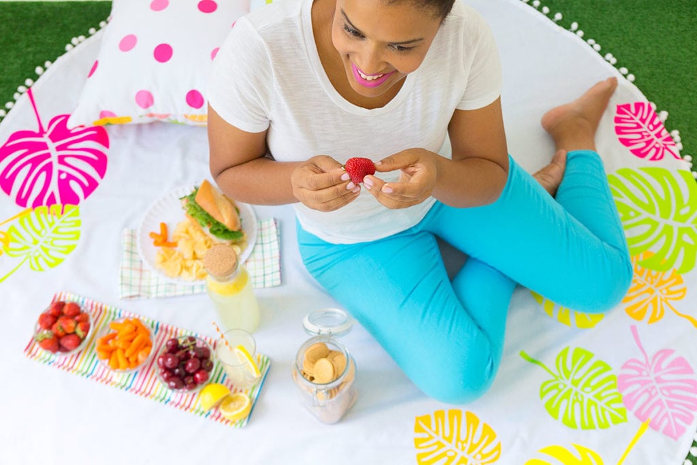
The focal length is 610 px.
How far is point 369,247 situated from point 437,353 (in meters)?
0.24

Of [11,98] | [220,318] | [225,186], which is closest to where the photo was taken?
[225,186]

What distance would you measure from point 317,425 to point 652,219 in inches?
36.3

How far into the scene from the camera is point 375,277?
120 cm

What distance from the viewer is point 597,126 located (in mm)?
1577

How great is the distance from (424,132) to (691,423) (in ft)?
2.62

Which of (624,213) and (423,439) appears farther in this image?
(624,213)

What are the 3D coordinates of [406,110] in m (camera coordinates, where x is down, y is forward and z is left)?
(-0.20, 0.98, -0.09)

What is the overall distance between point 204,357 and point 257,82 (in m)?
0.60

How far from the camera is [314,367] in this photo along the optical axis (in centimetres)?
112

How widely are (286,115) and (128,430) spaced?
72 cm

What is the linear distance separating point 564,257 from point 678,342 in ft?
1.08

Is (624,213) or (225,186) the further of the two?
(624,213)

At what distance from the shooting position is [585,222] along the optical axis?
134cm

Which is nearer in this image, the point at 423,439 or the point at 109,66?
the point at 423,439

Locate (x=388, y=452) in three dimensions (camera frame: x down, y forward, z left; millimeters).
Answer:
(430, 1189, -79)

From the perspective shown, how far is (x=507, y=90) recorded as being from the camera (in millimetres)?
1641

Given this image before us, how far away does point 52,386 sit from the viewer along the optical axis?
4.09ft

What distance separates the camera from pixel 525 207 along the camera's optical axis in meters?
1.23

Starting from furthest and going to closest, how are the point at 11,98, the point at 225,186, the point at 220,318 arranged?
the point at 11,98 > the point at 220,318 > the point at 225,186

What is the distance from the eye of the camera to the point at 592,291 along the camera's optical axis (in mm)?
1254

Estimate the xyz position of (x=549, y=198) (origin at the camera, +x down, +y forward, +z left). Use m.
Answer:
(-0.07, 1.28, -0.42)

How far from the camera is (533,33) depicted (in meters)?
1.72
